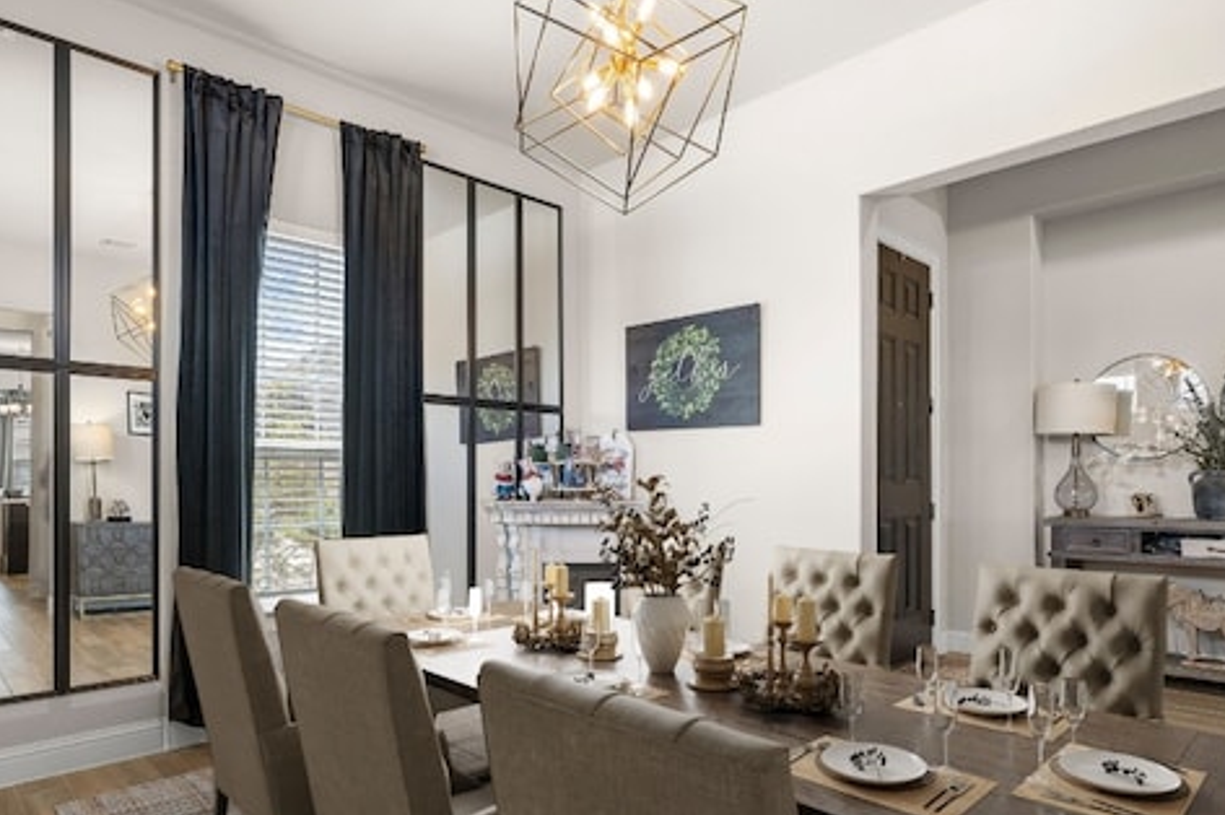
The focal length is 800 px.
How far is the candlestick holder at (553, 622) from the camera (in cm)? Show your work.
Edge pixels: (513, 625), (585, 625)
True span ≈ 22.1 cm
Span in pixels = 585 - 513 = 72 px
Distance = focal length · true span / span in pixels = 800 · 22.1 / 72 = 245.6 cm
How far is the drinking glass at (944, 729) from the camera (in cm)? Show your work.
Edge pixels: (936, 678), (948, 768)
True span ≈ 17.4 cm
Span in pixels = √((948 - 936)² + (768 - 678)²) = 91 px
Distance = focal length · true span / span in pixels = 800 · 17.4 / 91 = 153.0 cm
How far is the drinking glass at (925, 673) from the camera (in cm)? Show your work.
Edge pixels: (925, 644), (929, 711)
True span ≈ 14.9 cm
Span in pixels = √((929 - 925)² + (711 - 644)²) = 67 px
Distance = focal length · true span / span in pixels = 800 · 14.9 / 67 = 177.9 cm
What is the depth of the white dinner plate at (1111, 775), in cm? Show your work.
Edge pixels: (1051, 759), (1186, 788)
True span ≈ 25.0 cm
Span in pixels = √((1186 - 1051)² + (788 - 759)²) = 138 px
Distance = focal length · true span / span in pixels = 800 · 25.0 / 138 = 144.9 cm
